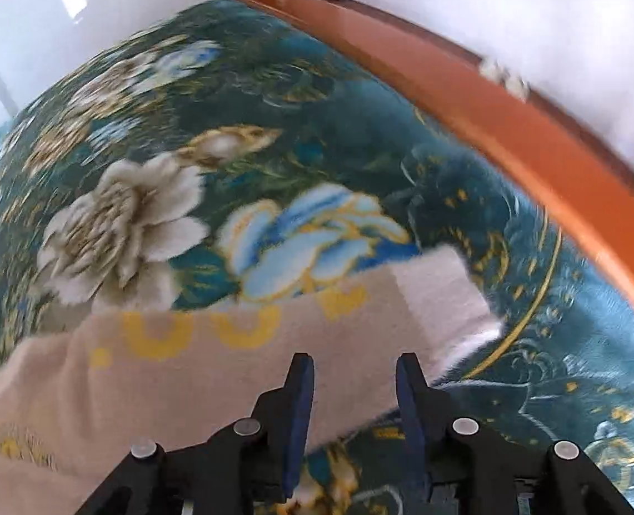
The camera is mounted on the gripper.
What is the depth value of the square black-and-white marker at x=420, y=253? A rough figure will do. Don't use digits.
Can't see any square black-and-white marker.
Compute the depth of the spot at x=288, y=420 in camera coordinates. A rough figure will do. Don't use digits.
Eighty-one millimetres.
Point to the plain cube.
No plain cube visible.
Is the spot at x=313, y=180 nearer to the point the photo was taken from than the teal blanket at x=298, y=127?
Yes.
